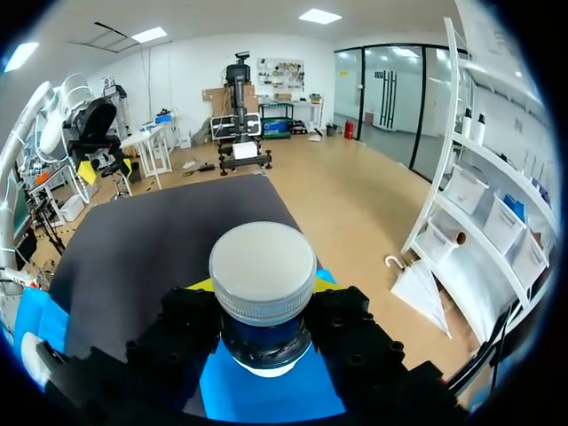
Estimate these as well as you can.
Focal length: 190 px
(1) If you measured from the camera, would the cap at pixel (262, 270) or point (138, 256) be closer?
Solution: the cap at pixel (262, 270)
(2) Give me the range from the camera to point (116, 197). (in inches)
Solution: 75.1in
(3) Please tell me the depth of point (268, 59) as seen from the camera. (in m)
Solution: 3.198m
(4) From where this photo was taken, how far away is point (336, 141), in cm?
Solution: 365.9cm
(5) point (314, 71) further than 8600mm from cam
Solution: no
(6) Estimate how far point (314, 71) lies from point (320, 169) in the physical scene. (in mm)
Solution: 2977mm
